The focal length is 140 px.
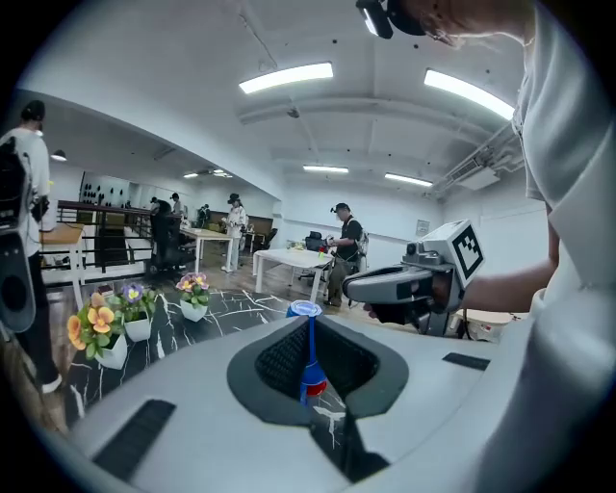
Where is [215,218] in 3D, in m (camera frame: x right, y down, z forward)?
(-3.377, -0.979, 4.647)

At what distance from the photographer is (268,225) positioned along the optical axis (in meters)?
5.160

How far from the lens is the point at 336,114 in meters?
2.159

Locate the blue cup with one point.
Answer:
[304, 309]

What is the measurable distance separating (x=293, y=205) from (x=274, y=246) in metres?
1.592

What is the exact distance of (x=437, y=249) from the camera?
0.152 meters

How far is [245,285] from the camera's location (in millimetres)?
2319

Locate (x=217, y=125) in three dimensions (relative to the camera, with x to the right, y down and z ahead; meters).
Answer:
(-1.784, -2.317, 2.054)

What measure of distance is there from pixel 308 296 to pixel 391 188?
4.175 metres

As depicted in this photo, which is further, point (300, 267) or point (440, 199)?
point (440, 199)

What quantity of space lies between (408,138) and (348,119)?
129.3 cm

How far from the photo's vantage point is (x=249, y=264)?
3541 millimetres

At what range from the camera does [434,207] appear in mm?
3796

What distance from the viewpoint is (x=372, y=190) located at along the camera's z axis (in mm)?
4319

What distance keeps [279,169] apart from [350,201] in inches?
101.94

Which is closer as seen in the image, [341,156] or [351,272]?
[351,272]

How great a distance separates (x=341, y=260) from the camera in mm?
2035

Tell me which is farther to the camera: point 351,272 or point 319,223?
point 319,223
